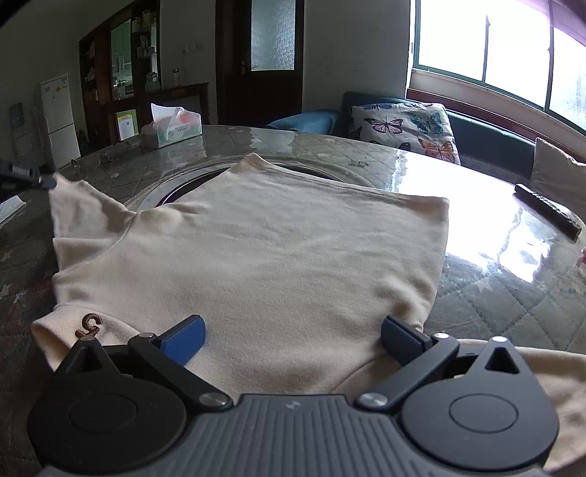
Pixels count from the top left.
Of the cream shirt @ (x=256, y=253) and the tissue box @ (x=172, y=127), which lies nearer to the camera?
cream shirt
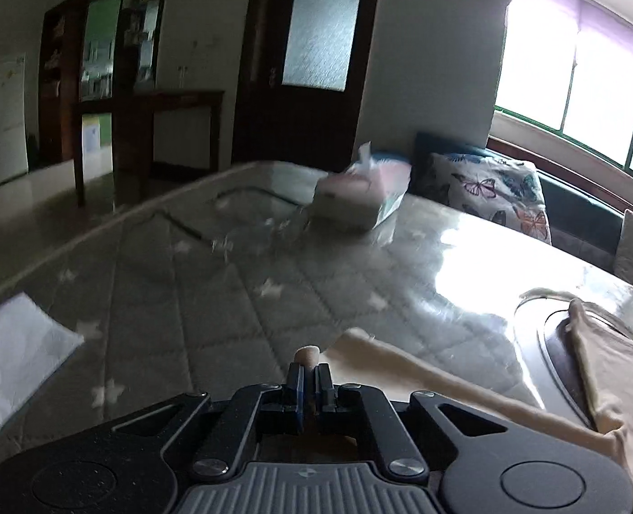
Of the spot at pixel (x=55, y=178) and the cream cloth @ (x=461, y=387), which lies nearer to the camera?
cream cloth @ (x=461, y=387)
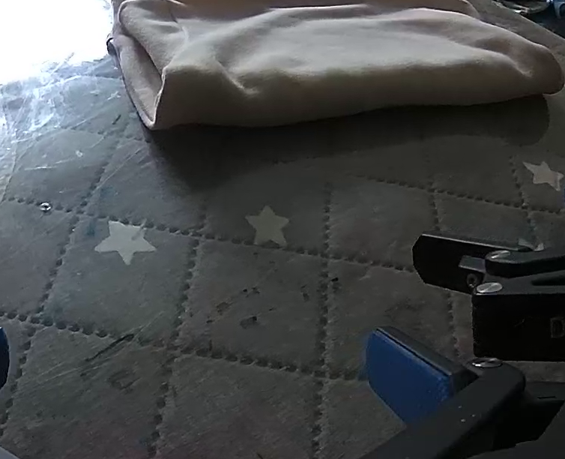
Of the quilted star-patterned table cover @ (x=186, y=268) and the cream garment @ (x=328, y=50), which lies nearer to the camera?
quilted star-patterned table cover
